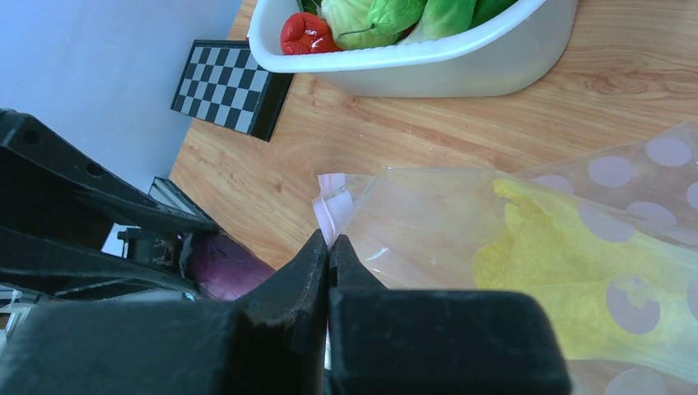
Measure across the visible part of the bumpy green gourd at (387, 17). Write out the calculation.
Actual span ~ 5.1 cm
Edge pixels: (369, 17), (420, 17)
Span in the image = 420 - 369 = 51 px
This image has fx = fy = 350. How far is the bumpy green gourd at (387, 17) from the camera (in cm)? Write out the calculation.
Depth = focal length * actual span / span in the image = 350 * 5.1 / 51 = 35.0 cm
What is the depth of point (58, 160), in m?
0.186
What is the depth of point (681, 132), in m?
0.283
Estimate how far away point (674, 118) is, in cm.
28.8
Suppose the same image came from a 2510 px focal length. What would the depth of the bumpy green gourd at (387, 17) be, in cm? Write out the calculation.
Depth = focal length * actual span / span in the image = 2510 * 5.1 / 51 = 251.0 cm
